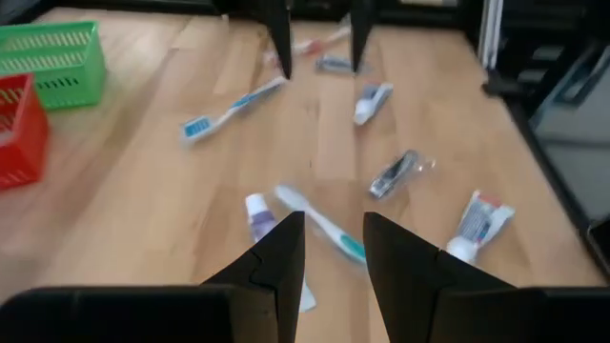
**Question:** To widen the gap between the toothbrush seen at x=200, y=128 and the white toothpaste tube seen at x=486, y=215, which way in the picture should the toothbrush seen at x=200, y=128 be slid, left or right?
**Answer:** left

**Question:** If the white toothpaste tube seen at x=486, y=215 were shoved to the left across the picture, would it head toward the edge or the middle?
**Answer:** the middle

**Question:** In pixel coordinates where y counts downward from the top row, which of the toothbrush seen at x=200, y=128 or the white toothpaste tube seen at x=486, y=215 has the smaller y value?
**Answer:** the toothbrush

